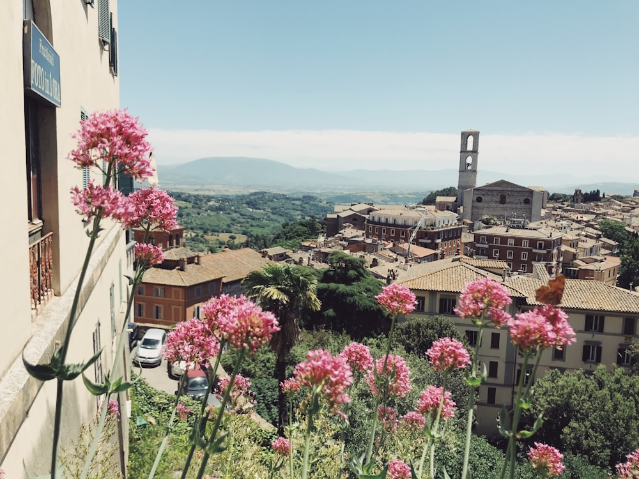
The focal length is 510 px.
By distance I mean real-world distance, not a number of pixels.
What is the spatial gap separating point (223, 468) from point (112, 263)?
4719mm

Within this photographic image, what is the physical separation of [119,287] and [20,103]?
8.38m

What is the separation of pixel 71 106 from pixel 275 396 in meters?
20.3

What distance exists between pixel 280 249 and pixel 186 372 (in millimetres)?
73653

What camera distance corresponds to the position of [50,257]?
4879 mm

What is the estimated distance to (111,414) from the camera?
621 centimetres

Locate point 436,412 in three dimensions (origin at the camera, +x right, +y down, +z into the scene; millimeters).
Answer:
(1164, 1732, 5078)

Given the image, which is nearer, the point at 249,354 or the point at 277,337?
the point at 249,354

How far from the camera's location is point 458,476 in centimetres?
1933

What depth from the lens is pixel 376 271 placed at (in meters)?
42.8

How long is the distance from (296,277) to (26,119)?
1371cm

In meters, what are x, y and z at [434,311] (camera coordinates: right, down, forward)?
(6.72, 4.25, 29.78)

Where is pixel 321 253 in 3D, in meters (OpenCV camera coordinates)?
(0.28, 1.83, 64.81)

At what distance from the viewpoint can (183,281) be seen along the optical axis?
37.4 m

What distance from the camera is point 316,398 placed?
8.90 ft

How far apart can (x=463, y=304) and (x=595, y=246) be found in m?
81.1

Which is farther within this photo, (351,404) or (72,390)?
(351,404)

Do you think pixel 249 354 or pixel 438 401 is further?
pixel 438 401

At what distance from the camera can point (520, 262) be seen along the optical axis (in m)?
67.4

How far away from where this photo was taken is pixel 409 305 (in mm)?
4434

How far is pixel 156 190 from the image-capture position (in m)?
3.26

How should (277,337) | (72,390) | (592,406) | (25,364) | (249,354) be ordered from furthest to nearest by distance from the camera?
(592,406) → (277,337) → (72,390) → (249,354) → (25,364)

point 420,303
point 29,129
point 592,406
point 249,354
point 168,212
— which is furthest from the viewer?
point 420,303
